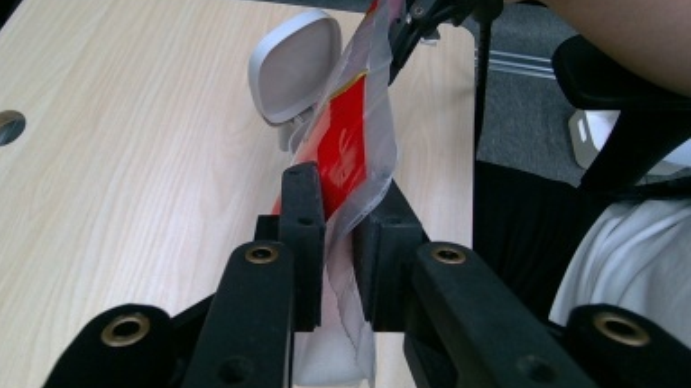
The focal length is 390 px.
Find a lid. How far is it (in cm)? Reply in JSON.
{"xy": [296, 55], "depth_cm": 26.2}
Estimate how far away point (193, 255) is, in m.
0.367
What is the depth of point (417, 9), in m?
0.251
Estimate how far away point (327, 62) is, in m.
0.290
